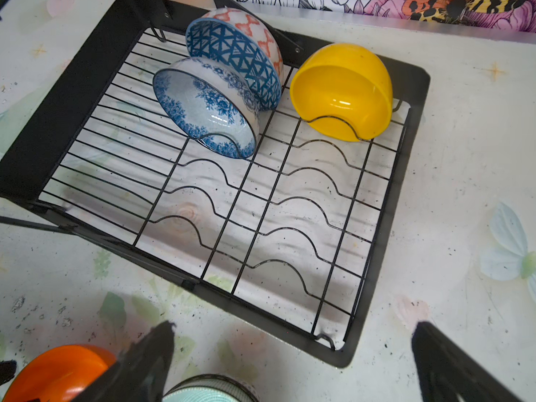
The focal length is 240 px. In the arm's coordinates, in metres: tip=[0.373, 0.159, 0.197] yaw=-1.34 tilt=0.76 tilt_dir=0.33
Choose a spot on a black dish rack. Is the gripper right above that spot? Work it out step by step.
Black dish rack: pixel (64, 90)
Where the gripper would land: (306, 296)
Error right in the image ~ -0.288 m
Error up in the image ~ 0.225 m
Image right, in the arm's axes = (cos(yaw), sin(yaw)) = (cos(-1.34), sin(-1.34)) = (0.229, -0.973)
Image up, in the arm's axes = (-sin(yaw), cos(yaw)) = (0.973, 0.229)
Move = error right * image right + error up * image up = -0.288 * (0.229, -0.973) + 0.225 * (0.973, 0.229) = (0.153, 0.332) m
Goal = tip + move = (0.373, 0.159) + (0.153, 0.332) = (0.526, 0.491) m
Distance to move = sqrt(0.153**2 + 0.332**2) = 0.366 m
Lined up (within 0.02 m)? 0.366 >= 0.02, so no
